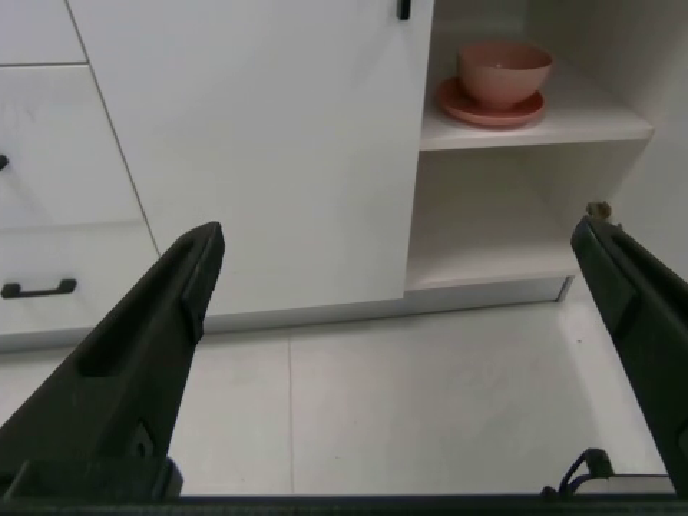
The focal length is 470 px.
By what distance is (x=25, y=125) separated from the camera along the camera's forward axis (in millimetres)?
589

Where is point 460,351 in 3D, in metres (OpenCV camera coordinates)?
(0.222, 0.178, 0.880)

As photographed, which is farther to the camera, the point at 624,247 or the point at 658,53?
the point at 658,53

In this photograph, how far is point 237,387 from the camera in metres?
0.831

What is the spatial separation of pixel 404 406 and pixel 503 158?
0.634m

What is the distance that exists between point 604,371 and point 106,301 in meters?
0.880

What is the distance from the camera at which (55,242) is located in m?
0.702

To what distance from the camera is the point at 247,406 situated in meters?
0.806

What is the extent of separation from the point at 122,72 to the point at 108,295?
36.7 centimetres

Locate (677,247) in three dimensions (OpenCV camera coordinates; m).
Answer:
(0.509, -0.016, 0.689)

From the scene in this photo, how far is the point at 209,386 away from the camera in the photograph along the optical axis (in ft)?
2.735

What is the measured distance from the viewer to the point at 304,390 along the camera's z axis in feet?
2.714

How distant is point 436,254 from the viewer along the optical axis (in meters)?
0.911

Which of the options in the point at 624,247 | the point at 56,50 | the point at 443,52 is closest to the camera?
the point at 624,247

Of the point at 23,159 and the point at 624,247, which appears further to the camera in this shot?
the point at 23,159

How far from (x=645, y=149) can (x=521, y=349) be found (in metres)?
0.407

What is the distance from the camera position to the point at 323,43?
56.0 centimetres

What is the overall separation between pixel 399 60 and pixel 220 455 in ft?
2.086

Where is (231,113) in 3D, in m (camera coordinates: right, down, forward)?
(-0.140, -0.180, 0.600)

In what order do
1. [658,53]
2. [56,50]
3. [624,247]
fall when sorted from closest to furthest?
[624,247] < [56,50] < [658,53]

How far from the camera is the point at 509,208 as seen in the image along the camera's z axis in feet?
3.251

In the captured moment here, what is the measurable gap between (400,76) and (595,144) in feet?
1.479
